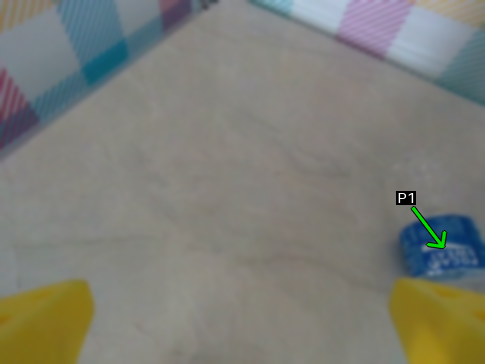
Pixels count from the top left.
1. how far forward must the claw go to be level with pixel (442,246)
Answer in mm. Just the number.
131
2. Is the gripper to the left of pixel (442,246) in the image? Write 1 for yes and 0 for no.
1
